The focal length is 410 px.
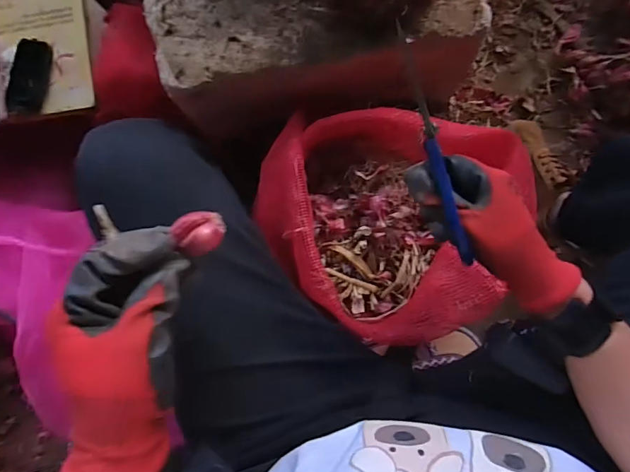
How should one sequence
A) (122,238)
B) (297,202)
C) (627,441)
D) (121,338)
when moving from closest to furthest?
(121,338) < (122,238) < (627,441) < (297,202)

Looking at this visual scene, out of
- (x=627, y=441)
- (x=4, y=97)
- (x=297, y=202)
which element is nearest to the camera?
(x=627, y=441)

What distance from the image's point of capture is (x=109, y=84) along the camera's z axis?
64.9cm

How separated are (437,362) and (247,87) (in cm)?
44.3

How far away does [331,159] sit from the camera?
596mm

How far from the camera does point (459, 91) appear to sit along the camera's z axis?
833mm

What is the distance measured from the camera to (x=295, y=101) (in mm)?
572

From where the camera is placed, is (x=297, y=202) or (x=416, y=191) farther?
(x=297, y=202)

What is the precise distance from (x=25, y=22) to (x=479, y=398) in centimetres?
90.0

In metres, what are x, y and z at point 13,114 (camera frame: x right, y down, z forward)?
(-0.489, -0.198, 0.676)

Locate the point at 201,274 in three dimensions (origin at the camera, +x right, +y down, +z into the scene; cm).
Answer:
(-9.9, 3.3, 36.9)

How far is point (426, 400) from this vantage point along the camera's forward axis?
1.292 feet

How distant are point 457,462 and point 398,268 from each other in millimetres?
271

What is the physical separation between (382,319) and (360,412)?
0.159m

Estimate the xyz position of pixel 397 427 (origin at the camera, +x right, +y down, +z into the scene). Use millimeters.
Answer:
(62, 141, 311)

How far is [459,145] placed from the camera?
1.622 ft

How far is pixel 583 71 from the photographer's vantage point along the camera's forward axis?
837 mm

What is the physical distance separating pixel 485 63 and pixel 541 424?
740 mm

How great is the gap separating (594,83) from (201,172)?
0.871 m

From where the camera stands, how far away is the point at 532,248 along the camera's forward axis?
32.1 centimetres

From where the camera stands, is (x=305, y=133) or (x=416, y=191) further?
(x=305, y=133)

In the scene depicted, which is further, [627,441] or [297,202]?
[297,202]

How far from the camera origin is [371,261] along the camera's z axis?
535 millimetres
